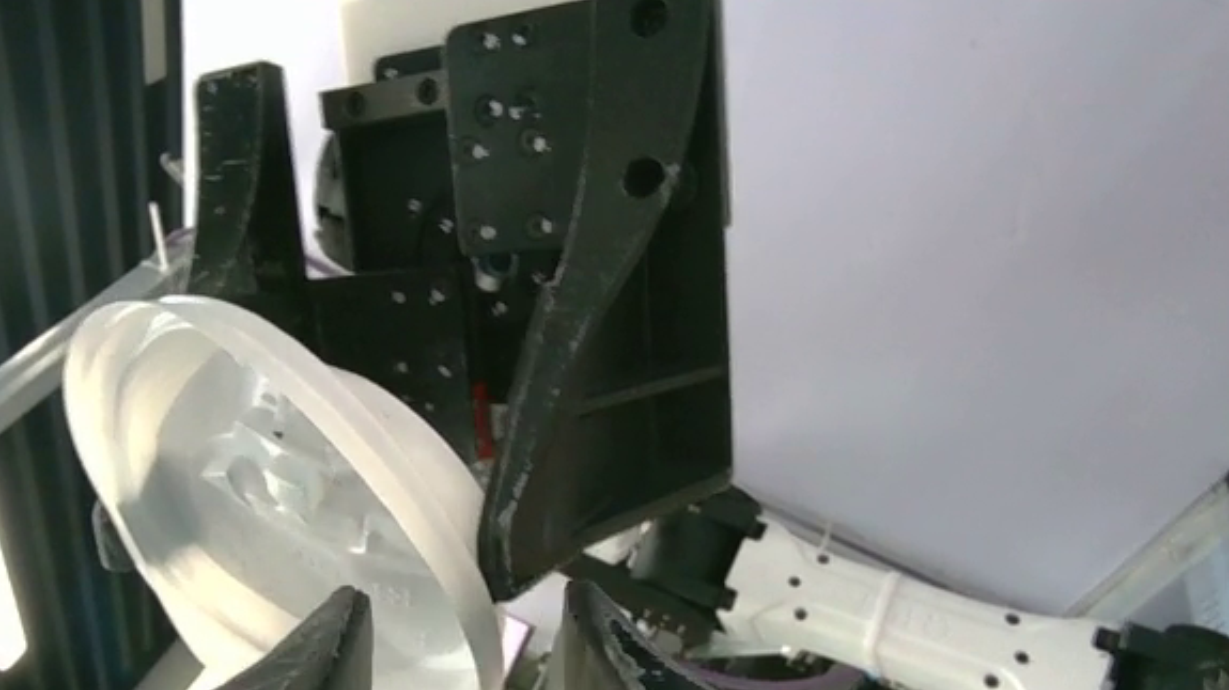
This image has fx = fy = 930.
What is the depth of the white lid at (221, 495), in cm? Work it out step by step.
Actual size ~ 8.6 cm
Endpoints: (66, 404), (501, 660)
Size in pixels = sqrt((501 - 66)**2 + (660 - 404)**2) = 505 px
Depth = focal length * actual size / size in pixels = 930 * 8.6 / 505 = 15.8 cm
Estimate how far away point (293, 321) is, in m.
0.219
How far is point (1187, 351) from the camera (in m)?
0.644
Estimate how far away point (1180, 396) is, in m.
0.666
